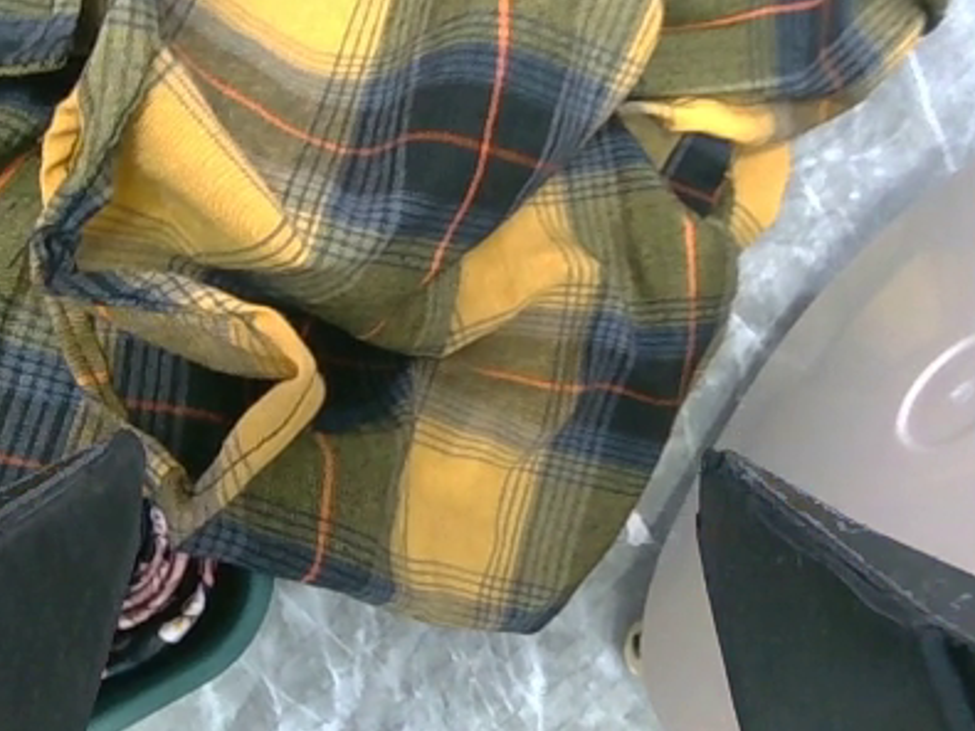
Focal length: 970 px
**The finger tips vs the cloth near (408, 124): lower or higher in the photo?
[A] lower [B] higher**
[A]

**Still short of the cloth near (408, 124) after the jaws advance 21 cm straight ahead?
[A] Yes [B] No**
[B]

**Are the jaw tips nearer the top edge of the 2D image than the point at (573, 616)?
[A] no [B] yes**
[B]

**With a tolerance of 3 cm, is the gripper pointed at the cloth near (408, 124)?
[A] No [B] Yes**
[B]

